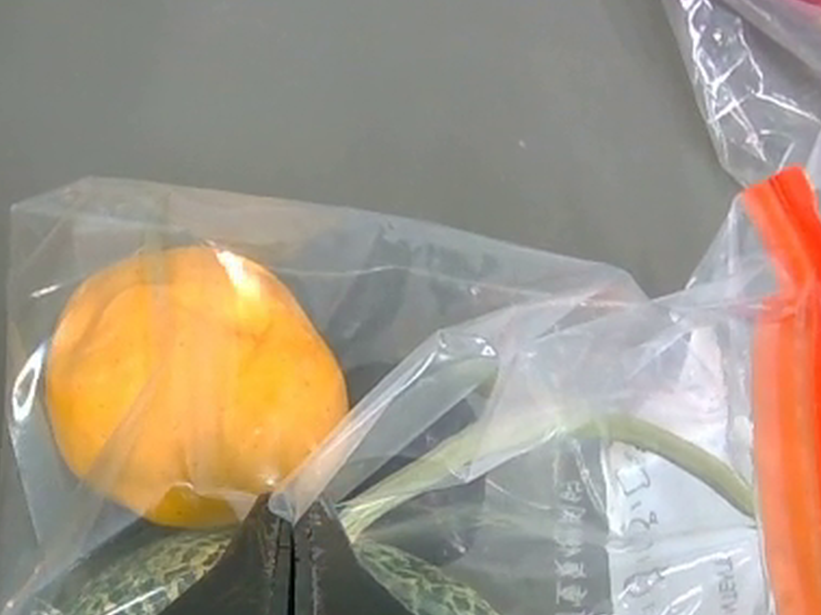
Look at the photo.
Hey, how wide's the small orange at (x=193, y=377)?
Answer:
roughly 2.6 in
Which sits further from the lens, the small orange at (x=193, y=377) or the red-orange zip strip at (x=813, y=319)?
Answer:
I'd go with the small orange.
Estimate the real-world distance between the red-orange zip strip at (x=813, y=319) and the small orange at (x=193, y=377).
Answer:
Around 4.9 in, point to point.
